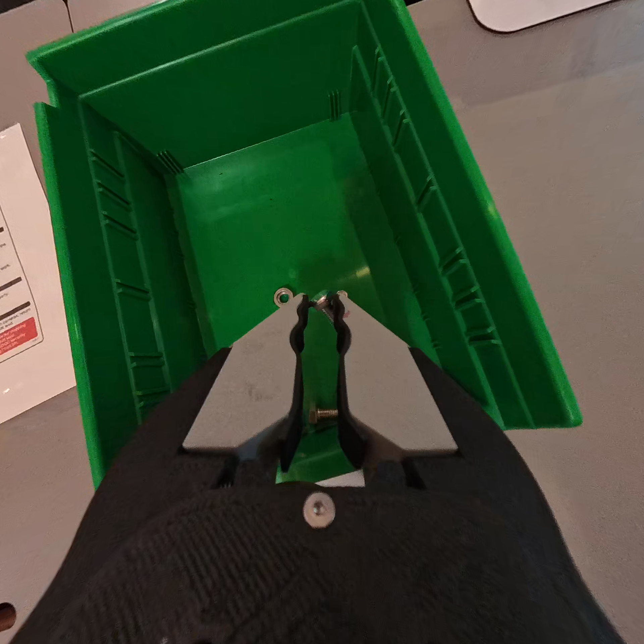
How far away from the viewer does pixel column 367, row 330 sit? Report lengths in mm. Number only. 104
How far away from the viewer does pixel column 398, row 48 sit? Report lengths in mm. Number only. 152
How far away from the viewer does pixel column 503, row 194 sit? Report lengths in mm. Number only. 231
